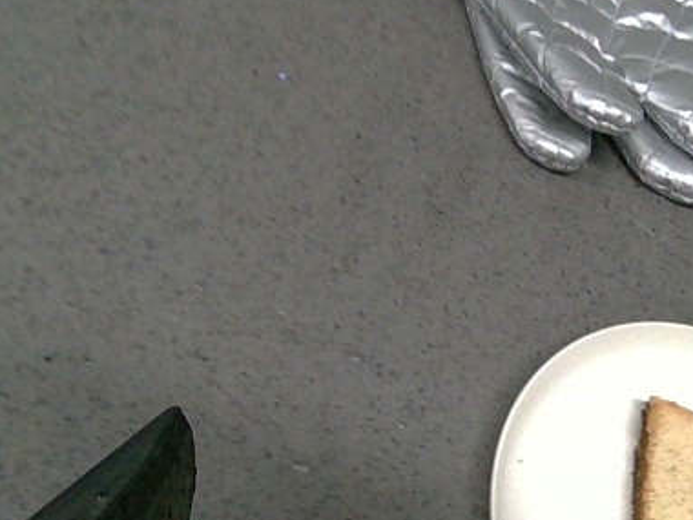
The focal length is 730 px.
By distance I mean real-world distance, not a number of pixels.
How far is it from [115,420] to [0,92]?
187 mm

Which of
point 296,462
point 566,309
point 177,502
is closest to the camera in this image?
point 177,502

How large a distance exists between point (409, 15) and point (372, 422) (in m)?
0.271

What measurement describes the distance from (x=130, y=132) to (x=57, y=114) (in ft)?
0.118

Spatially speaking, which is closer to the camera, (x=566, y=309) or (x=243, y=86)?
(x=566, y=309)

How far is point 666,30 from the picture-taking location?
1.404ft

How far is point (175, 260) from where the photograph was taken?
0.337m

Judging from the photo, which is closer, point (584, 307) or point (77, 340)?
point (77, 340)

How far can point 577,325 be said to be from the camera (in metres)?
0.347

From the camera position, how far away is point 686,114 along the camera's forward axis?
0.381 metres

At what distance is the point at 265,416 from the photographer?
30.1 cm

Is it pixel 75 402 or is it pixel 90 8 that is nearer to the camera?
pixel 75 402

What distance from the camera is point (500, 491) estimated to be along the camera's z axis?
0.929 feet

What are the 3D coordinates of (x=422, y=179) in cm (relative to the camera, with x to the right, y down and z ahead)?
(4.0, -4.2, 38.5)

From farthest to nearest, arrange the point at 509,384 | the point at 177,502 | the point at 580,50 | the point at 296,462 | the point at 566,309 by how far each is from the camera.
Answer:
1. the point at 580,50
2. the point at 566,309
3. the point at 509,384
4. the point at 296,462
5. the point at 177,502

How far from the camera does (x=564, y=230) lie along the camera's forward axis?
1.247 ft

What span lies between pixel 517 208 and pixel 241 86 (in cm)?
16.2

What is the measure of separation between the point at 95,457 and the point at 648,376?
24.3cm

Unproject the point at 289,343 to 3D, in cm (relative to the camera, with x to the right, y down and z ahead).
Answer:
(-2.5, 3.7, 32.1)

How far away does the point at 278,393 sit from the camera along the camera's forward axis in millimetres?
307

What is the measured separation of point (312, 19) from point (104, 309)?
0.729 feet

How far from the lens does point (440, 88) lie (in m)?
0.427

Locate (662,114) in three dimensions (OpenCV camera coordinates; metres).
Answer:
(0.175, -0.081, 0.390)
